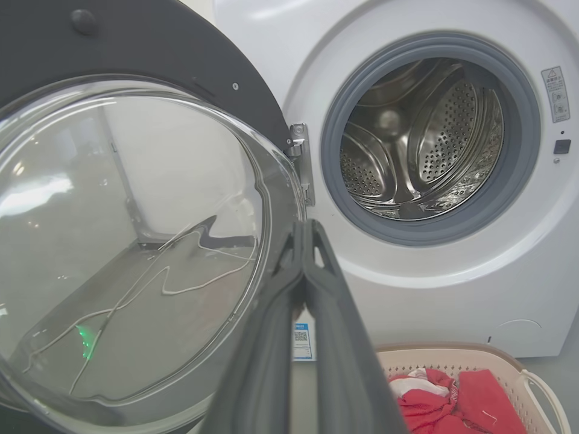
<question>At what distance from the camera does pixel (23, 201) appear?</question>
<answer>About 0.222 m.</answer>
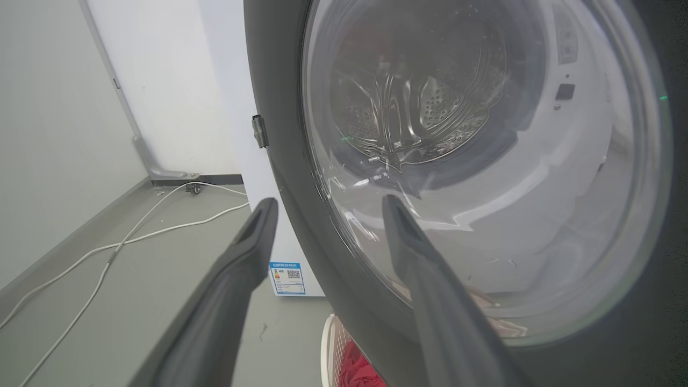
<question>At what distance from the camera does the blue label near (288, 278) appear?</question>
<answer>About 0.593 m.</answer>
